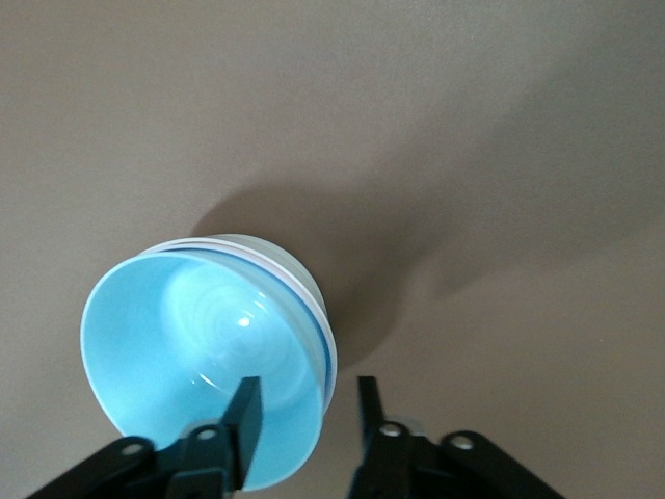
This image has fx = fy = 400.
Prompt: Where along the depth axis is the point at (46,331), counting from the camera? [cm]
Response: 25.1

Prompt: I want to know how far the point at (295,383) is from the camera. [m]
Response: 0.210

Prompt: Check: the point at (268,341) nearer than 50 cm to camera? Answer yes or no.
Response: yes

